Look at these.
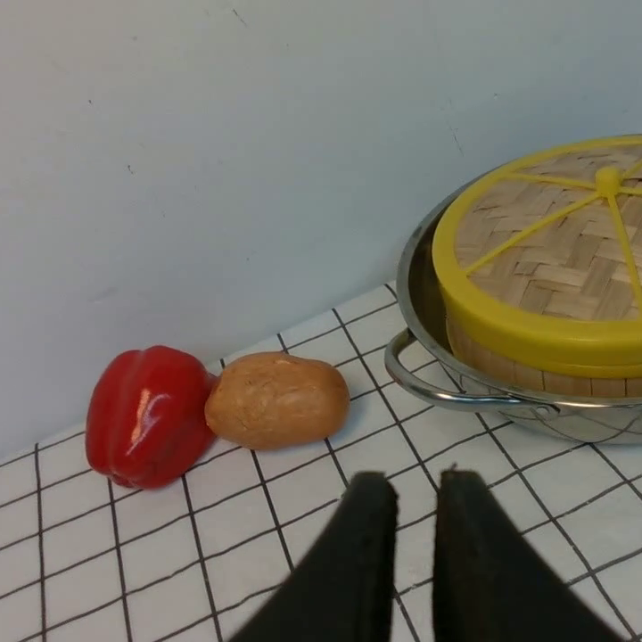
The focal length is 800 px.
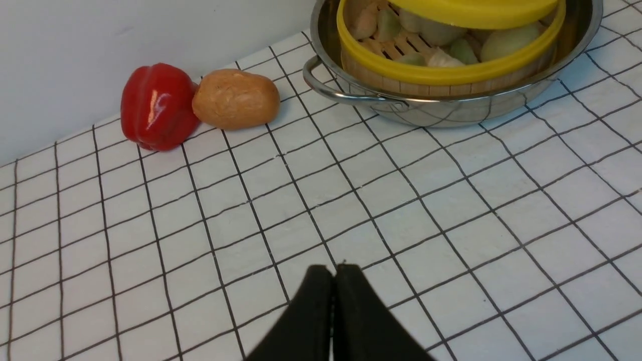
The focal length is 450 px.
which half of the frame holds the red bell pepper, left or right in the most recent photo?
left
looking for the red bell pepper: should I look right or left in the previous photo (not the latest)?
left
